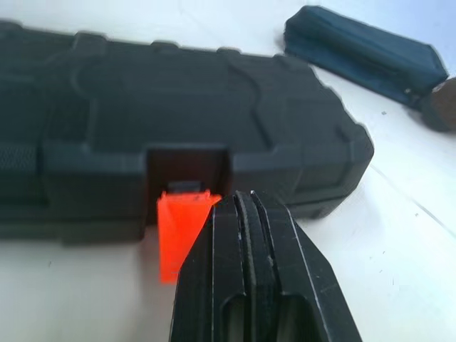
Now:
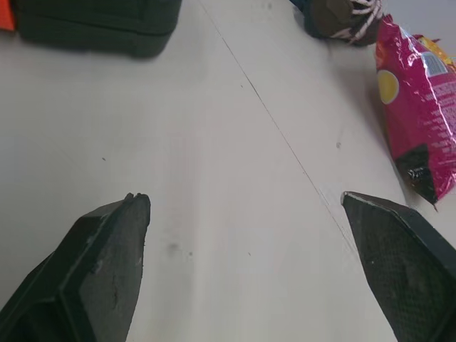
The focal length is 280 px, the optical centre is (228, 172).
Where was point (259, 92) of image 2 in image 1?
[439, 219]
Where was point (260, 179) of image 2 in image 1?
out of view
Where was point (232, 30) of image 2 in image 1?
hidden
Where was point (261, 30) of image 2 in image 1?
[391, 141]
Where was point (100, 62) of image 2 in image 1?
hidden
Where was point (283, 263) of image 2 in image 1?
out of view
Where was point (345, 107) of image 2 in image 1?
out of view
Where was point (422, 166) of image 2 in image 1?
out of view
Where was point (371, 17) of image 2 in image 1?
out of view
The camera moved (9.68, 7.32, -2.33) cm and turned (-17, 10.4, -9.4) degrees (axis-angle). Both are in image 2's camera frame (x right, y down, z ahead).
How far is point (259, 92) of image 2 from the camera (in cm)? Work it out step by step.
Same point in image 1: (439, 219)
Lens distortion: small
Without the rotation = (439, 219) rotated by (17, -10.4, 9.4) degrees = (363, 161)
Disparity in x = 363 - 259 = 104 px
Pixels from centre = 363 - 228 = 135 px
Depth = (focal length * move right - pixels from centre * move ahead) / disparity = (280 * 9.68 - 135 * (-2.33)) / 104 = (2710.4 - (-314.55)) / 104 = 3024.95 / 104 = 29.1 cm
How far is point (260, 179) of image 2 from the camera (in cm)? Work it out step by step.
Same point in image 1: out of view, so can't triangulate
Depth ≈ 23.5 cm
